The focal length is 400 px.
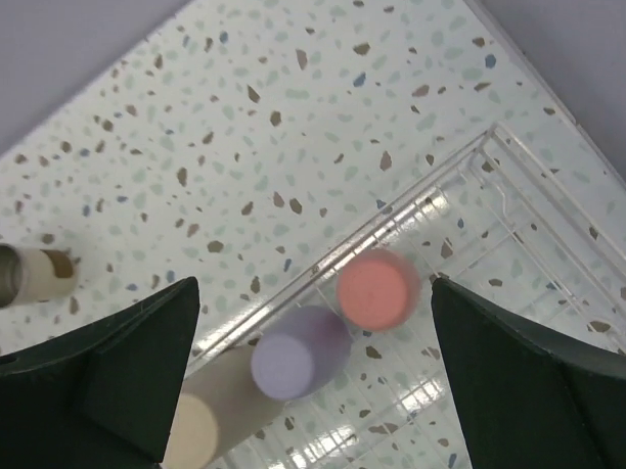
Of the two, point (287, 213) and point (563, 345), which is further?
point (287, 213)

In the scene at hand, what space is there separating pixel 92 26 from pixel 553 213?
1.916 feet

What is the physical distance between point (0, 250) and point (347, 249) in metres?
0.416

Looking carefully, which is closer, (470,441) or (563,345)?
(563,345)

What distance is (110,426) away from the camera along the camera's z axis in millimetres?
90

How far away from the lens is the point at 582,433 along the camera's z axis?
61 mm

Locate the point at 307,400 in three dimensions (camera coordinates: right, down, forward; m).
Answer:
(-0.007, 0.189, 0.455)

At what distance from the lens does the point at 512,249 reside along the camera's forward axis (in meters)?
0.422

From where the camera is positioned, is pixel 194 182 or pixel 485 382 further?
pixel 194 182

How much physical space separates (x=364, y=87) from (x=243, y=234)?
8.92 inches

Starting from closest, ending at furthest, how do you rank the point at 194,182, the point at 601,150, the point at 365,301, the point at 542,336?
the point at 542,336 → the point at 365,301 → the point at 601,150 → the point at 194,182

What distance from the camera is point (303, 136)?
0.486m

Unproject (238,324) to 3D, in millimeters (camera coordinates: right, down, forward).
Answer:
(-88, 107, 478)

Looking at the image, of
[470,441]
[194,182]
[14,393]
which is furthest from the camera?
[194,182]

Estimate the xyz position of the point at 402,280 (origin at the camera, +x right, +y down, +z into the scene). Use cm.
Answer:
(6.6, 3.4, 29.8)

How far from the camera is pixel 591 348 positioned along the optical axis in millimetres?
81

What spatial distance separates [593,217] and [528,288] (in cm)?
9.9

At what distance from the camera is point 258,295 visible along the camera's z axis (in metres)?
0.481

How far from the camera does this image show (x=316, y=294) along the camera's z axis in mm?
465

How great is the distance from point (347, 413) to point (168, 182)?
1.173ft

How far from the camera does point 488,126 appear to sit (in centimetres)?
44.0

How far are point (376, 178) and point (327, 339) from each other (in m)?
0.202

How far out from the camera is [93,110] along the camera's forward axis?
21.96 inches
